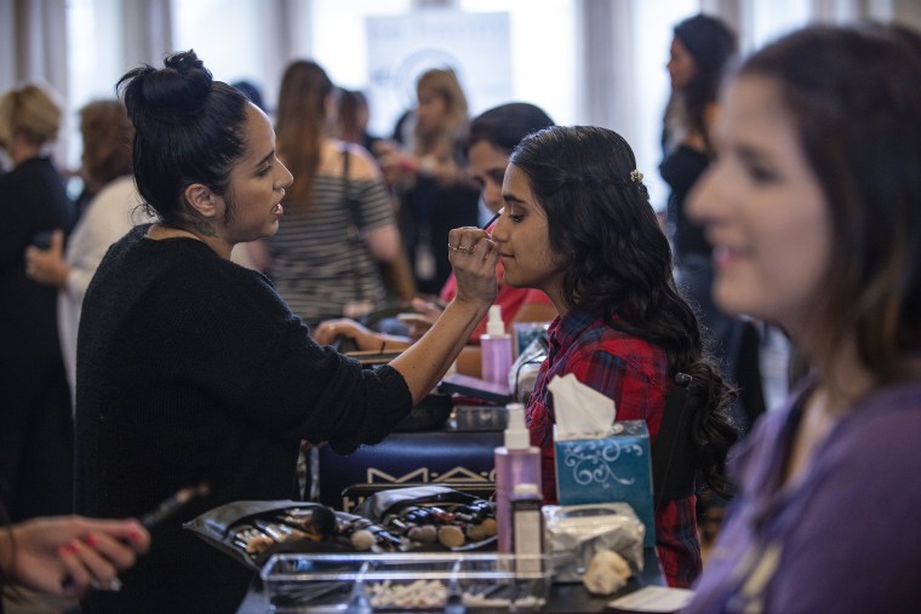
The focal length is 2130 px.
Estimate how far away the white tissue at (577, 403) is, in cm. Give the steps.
Edge pixels: (553, 406), (615, 406)
True size parallel to the image plane ≈ 6.8 cm
Size in pixels = 615 − 553 = 62 px
Distance = focal length × true size ÷ size in pixels = 2130 × 6.8 ÷ 62 = 233.6 cm
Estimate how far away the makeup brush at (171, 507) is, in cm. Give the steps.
Edge pixels: (141, 524), (206, 484)
True size parallel to the image plane ≈ 7.6 cm
Size in pixels = √((206 − 141)² + (524 − 484)²) = 76 px
Distance = focal length × true size ÷ size in pixels = 2130 × 7.6 ÷ 76 = 213.0 cm
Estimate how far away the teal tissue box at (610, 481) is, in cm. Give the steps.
Edge pixels: (643, 421), (644, 546)
True size parallel to the image plane ≈ 13.5 cm
Size in pixels = √((644 − 643)² + (546 − 421)²) = 125 px
Distance = focal length × true size ÷ size in pixels = 2130 × 13.5 ÷ 125 = 230.0 cm
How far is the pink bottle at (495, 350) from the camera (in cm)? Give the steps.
Edge pixels: (495, 305), (498, 385)
True size parallel to the image plane ≈ 12.0 cm
Size in pixels = √((498 − 495)² + (385 − 305)²) = 80 px
Distance = focal length × true size ÷ size in pixels = 2130 × 12.0 ÷ 80 = 319.5 cm
